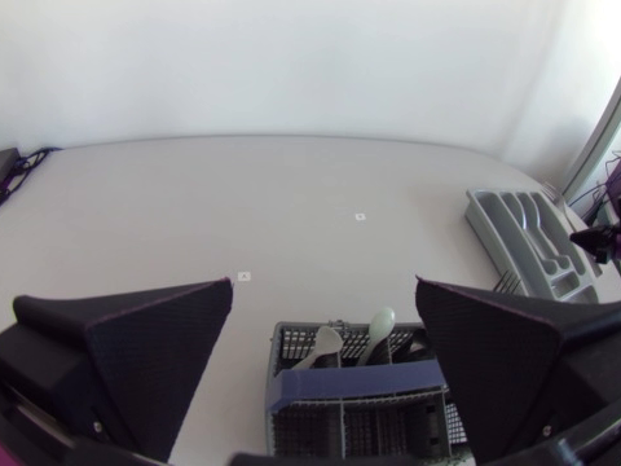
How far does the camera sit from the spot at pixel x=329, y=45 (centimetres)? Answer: It's about 52.5 cm away.
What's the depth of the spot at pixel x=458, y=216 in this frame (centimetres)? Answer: Somewhere near 56.5 cm.
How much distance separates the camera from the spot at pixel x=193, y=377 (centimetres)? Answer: Around 7.8 cm.
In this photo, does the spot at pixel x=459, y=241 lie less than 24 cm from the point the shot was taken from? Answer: Nope
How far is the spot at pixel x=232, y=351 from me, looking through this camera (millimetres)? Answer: Somewhere near 345 mm.
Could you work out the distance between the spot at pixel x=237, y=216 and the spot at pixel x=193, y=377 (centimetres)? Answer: It comes to 42.8 cm.
